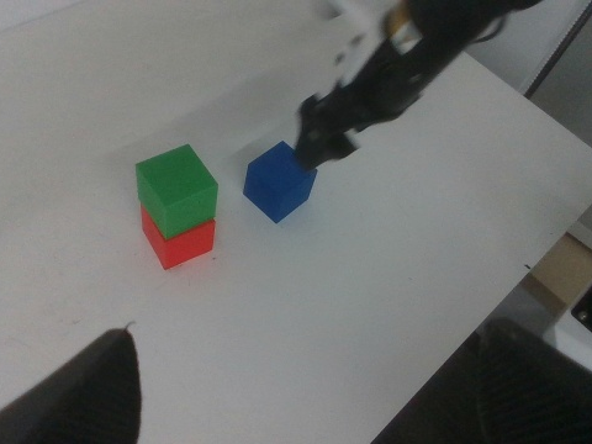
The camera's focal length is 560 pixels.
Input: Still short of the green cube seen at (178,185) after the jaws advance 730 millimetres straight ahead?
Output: No
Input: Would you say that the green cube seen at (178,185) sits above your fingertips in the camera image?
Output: Yes.
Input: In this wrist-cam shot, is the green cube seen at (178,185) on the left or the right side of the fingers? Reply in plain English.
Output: Horizontally, the green cube seen at (178,185) is offset from the gripper to the left.
